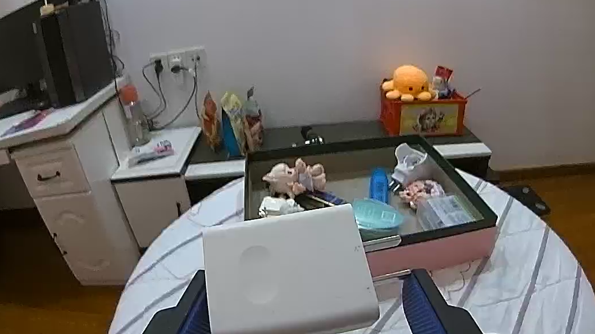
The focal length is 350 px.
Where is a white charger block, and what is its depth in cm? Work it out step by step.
Pixel: (286, 278)
Endpoints: (206, 292), (367, 264)
Size in the image = √((367 - 206)² + (292 - 264)²) = 163 px
True size ≈ 4.8 cm
Depth = focal length × true size / size in the image = 350 × 4.8 / 163 = 10.3 cm
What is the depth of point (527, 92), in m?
1.516
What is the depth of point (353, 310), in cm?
9.5
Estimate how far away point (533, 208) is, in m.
1.531
